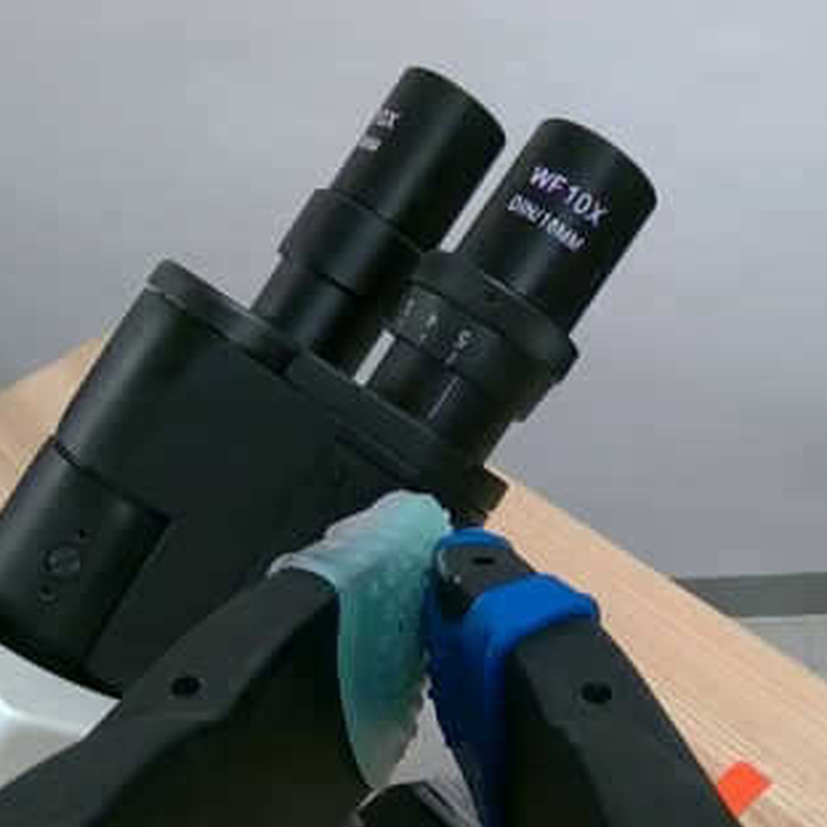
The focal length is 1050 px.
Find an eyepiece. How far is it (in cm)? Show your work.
Pixel: (485, 323)
Opposite edges: (423, 421), (608, 145)
Size in pixels = √((608 − 423)² + (421 − 145)²) = 332 px
Actual size ≈ 6.1 cm
Distance = focal length × actual size ÷ size in pixels = 1050 × 6.1 ÷ 332 = 19.3 cm
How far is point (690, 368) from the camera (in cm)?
117.3
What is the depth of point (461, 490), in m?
0.192
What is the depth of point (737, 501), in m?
1.322
